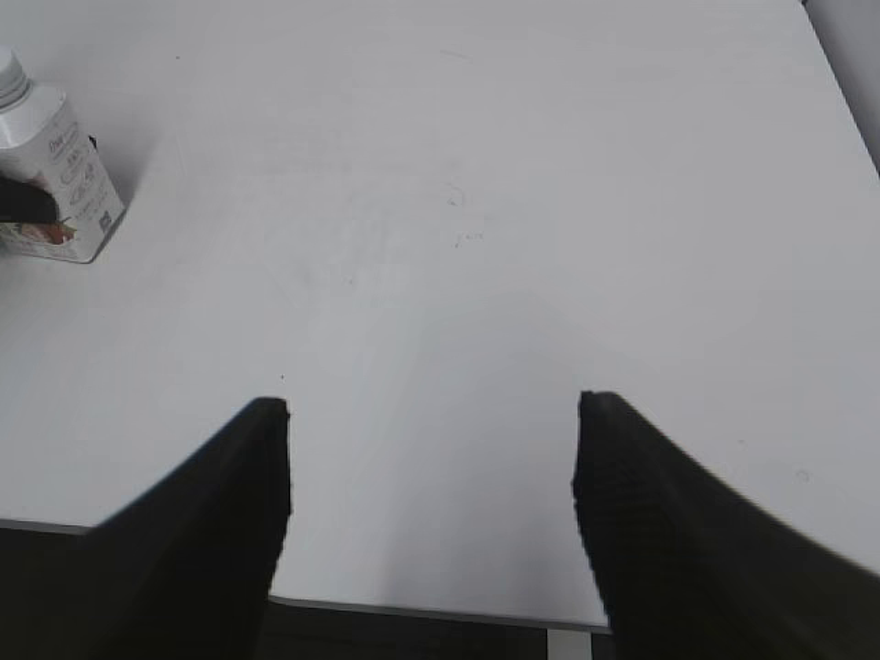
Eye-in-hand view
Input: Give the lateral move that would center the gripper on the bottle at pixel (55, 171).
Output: Left by 20.4 cm
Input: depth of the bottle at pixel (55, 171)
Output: About 37.4 cm
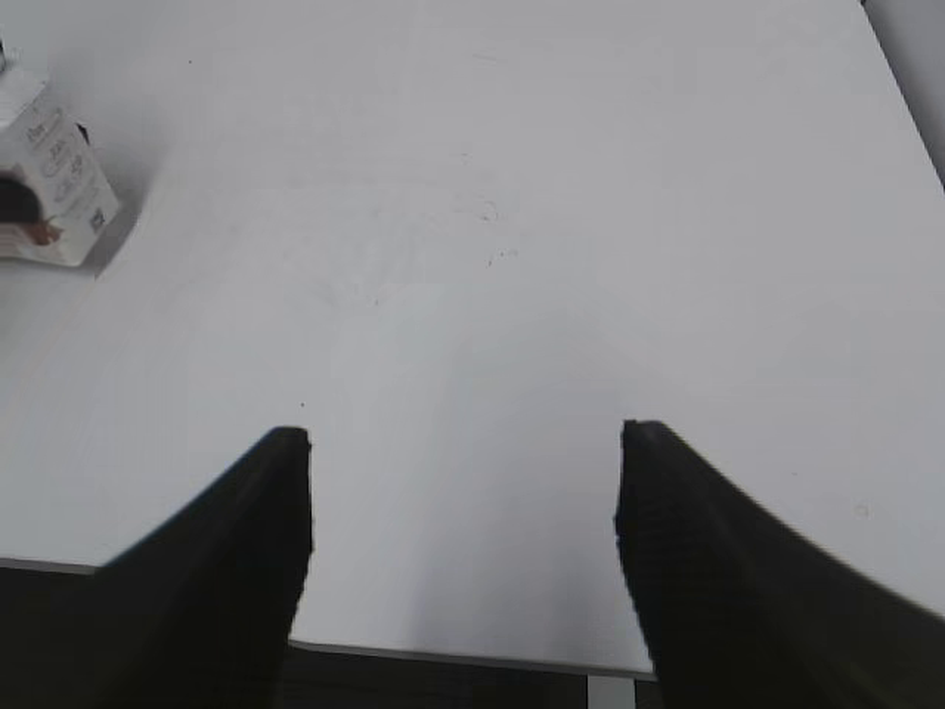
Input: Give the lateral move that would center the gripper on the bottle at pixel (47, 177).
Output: Left by 21.1 cm
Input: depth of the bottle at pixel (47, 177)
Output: About 37.6 cm
